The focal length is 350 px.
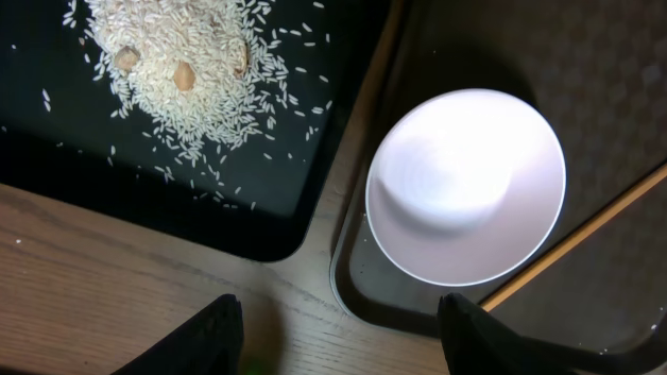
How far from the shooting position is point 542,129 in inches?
7.72

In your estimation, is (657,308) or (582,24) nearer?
(582,24)

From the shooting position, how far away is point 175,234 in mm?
223

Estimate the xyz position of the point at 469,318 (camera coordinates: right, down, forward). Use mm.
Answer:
(30, 29, 76)

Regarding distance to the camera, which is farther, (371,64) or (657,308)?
(657,308)

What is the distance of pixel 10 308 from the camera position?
0.265 m

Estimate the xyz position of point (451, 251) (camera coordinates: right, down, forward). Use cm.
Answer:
(8.2, 4.4, 23.8)

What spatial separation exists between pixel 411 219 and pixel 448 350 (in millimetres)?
160

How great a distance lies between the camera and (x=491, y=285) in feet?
0.889

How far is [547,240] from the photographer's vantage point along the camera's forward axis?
0.262 meters

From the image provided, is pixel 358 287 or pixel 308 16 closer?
pixel 308 16

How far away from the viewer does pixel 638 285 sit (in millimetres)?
275

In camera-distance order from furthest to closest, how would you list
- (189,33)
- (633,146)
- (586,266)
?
1. (586,266)
2. (633,146)
3. (189,33)

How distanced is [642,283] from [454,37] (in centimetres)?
25.2

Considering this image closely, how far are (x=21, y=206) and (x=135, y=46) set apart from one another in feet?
0.468

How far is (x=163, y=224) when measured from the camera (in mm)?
236

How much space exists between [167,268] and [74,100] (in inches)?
5.13

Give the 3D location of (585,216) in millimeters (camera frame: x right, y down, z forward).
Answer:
(192, 22, 258)

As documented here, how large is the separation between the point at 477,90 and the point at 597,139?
5.02 inches

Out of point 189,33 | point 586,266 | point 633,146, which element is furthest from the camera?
point 586,266

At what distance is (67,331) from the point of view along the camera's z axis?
272mm

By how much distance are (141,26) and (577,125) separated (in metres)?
0.297

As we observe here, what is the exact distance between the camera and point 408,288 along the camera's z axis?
26.9 centimetres
